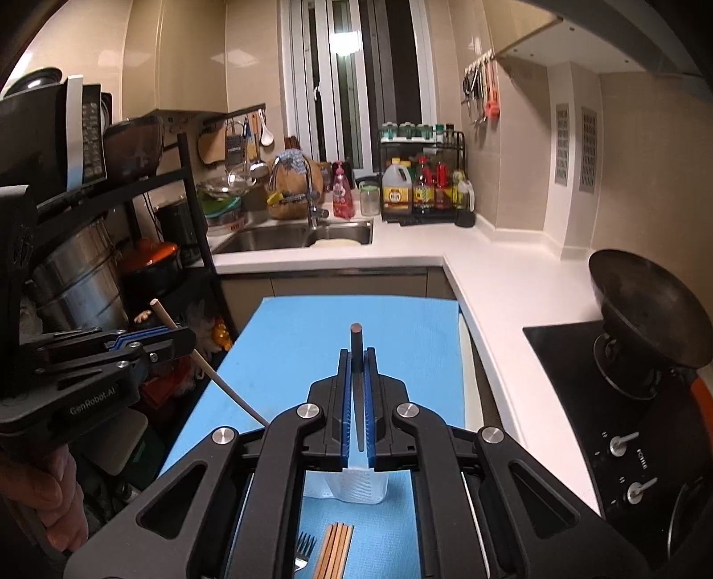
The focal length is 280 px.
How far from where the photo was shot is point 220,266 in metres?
0.910

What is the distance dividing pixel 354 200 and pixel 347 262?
1.932 feet

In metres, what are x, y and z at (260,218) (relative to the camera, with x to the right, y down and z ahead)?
(-0.517, -0.394, 1.382)

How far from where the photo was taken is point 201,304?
3.249 feet

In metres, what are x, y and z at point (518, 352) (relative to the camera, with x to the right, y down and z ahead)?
(0.300, 0.113, 0.437)

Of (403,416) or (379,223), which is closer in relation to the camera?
(403,416)

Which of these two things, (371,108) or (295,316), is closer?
(295,316)

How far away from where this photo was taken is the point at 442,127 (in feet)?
3.359

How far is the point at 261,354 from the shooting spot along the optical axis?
566 mm

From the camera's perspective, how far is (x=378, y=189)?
4.110 ft

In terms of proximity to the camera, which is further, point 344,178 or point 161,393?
point 344,178

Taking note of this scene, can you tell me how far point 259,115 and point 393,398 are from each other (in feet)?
4.838

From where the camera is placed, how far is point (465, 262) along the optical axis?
2.573ft

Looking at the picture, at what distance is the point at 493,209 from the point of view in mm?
881

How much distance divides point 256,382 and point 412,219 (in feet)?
3.036

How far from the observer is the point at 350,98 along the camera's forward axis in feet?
3.787

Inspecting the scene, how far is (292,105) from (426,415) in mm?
1532

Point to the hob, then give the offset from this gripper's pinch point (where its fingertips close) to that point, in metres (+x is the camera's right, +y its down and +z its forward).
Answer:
[575,356], offset (0.420, 0.089, 0.261)

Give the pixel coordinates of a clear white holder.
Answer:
[354,486]
